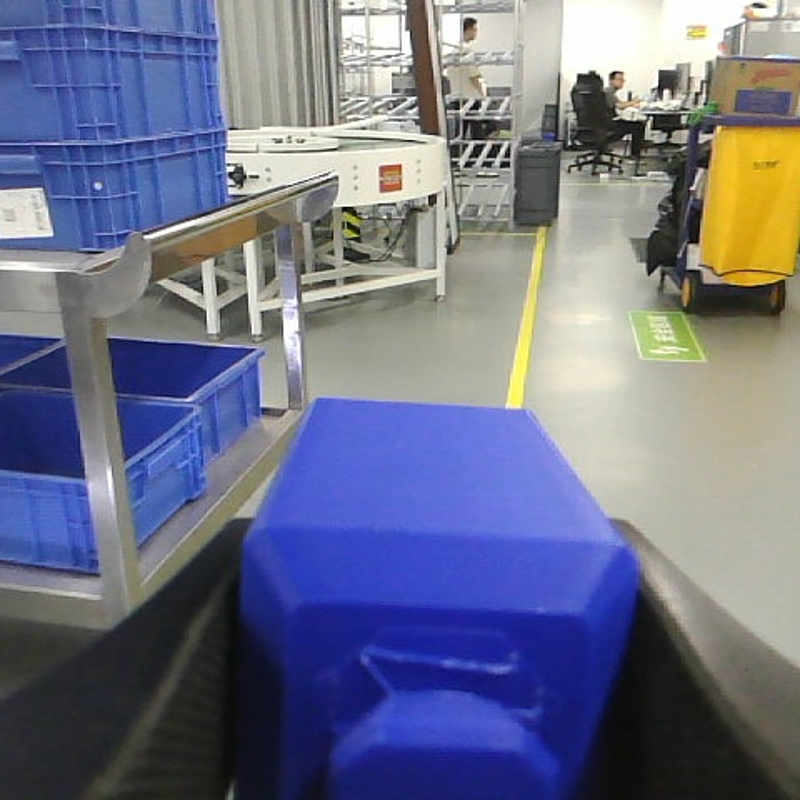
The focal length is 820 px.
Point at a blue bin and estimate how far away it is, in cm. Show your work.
Location: (439, 582)
Opposite edges: (241, 598), (633, 607)
Size in the image = √((633 − 241)² + (607 − 598)²) = 392 px
True size ≈ 4.3 cm
Depth = focal length × true size / size in the image = 820 × 4.3 / 392 = 9.0 cm
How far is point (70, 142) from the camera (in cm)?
120.6
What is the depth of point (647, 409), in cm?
293.3
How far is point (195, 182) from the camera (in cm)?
144.7
